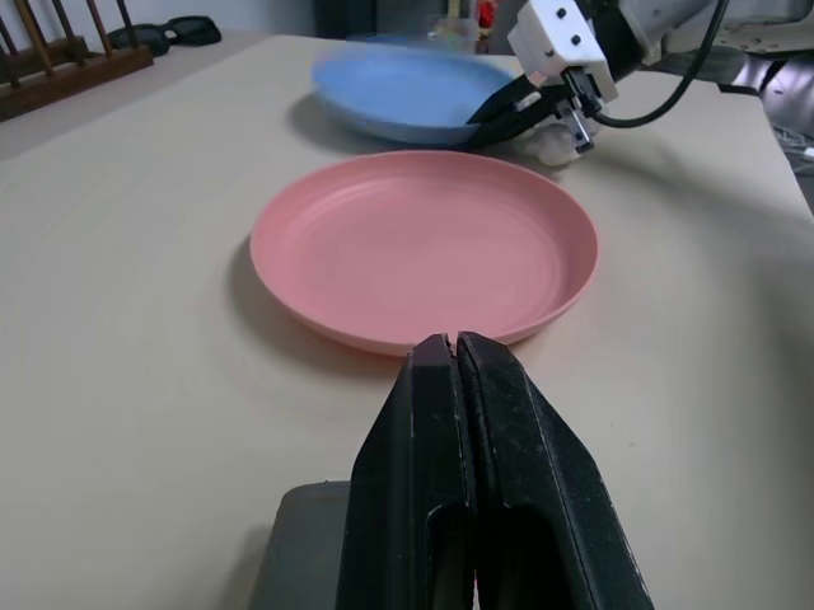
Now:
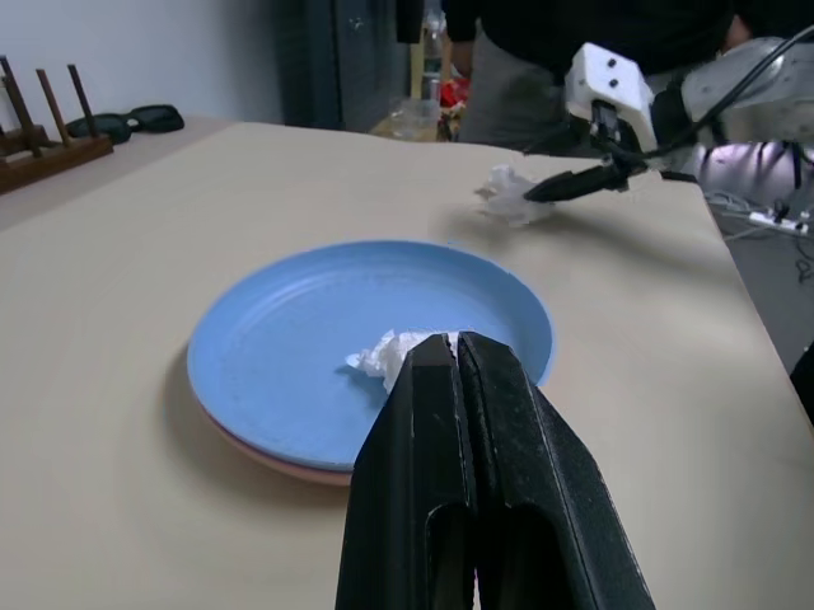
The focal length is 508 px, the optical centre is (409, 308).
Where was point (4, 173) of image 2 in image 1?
[52, 82]
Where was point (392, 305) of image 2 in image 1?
[440, 212]
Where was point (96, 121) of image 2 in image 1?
[135, 32]
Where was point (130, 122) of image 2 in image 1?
[168, 34]
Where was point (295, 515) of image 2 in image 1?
[356, 391]
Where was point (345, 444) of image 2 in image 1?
[398, 327]
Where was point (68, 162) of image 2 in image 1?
[110, 72]
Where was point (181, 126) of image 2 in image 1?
[218, 39]
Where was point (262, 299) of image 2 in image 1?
[314, 203]
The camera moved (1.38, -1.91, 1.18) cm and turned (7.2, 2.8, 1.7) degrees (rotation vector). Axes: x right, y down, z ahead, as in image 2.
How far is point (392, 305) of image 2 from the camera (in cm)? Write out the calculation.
Match in image 1: (440, 212)
Lens distortion: small
Without the rotation = (440, 212) rotated by (-7.2, -2.8, -1.7) degrees = (413, 277)
Disparity in y = 277 − 305 = -28 px
Pixels from centre = 277 − 308 = -31 px
Depth = (focal length × move down − pixels from centre × move ahead) / disparity = (508 × (-1.91) − (-31) × 1.18) / (-28) = (-970.28 − (-36.58)) / (-28) = -933.7 / (-28) = 33.3 cm
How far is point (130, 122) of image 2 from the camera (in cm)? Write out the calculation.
Match in image 1: (168, 34)
Lens distortion: small
Without the rotation = (168, 34) rotated by (-7.2, -2.8, -1.7) degrees = (145, 113)
Disparity in x = 145 − 130 = 15 px
Pixels from centre = 145 − 409 = -264 px
Depth = (focal length × move right − pixels from centre × move ahead) / disparity = (508 × 1.38 − (-264) × 1.18) / 15 = (701.04 − (-311.52)) / 15 = 1012.56 / 15 = 67.5 cm
